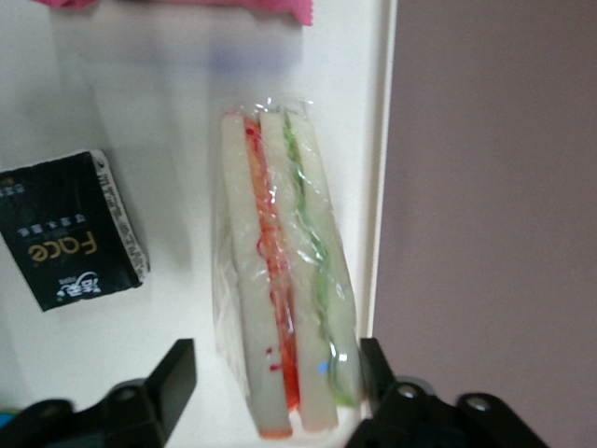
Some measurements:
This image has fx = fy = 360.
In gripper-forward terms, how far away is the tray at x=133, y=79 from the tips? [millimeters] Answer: 46 mm.
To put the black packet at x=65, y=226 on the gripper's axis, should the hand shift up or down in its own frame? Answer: Up.
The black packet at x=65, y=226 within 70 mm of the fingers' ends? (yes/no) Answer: No.
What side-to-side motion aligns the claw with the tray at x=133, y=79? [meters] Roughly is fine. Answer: 0.08 m to the left.
